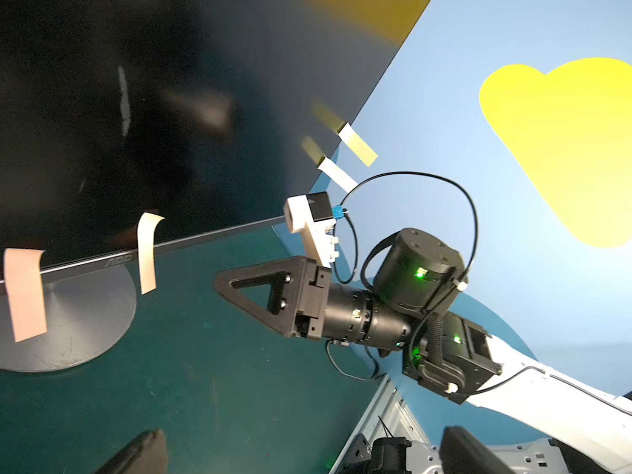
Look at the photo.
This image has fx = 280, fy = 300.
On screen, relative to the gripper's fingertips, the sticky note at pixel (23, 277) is higher.
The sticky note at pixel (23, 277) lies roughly 22 centimeters from the fingertips.
